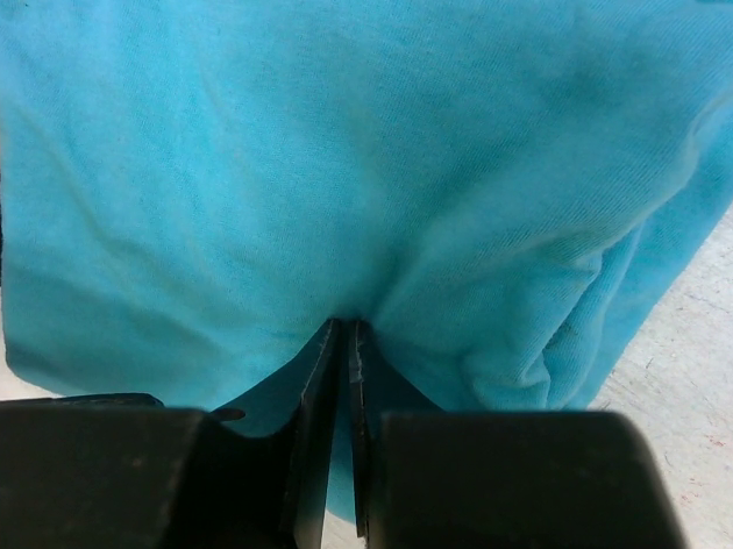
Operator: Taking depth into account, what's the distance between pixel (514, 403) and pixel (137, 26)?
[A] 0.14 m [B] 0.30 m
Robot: A
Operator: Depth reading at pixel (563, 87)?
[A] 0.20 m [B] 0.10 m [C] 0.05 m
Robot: B
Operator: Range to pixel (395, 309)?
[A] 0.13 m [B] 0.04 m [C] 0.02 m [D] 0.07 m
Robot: A
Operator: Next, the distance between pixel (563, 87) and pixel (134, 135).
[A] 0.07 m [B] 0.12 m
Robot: B
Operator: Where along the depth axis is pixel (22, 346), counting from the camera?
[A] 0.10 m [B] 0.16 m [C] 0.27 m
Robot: B
